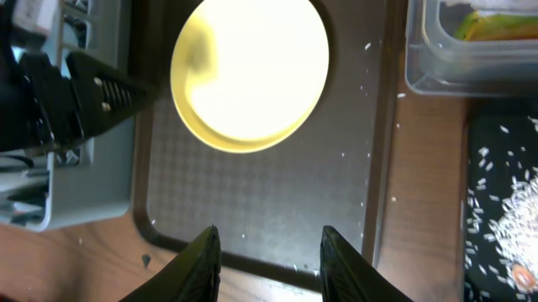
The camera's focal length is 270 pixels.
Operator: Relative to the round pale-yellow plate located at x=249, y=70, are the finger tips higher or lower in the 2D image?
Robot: Lower
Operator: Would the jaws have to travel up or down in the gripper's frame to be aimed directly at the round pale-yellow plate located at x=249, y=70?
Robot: Up
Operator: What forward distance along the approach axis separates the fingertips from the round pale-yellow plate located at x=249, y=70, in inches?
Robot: 9.7 in
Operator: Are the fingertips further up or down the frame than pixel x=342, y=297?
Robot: Up
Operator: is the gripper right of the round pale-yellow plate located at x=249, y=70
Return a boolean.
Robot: True
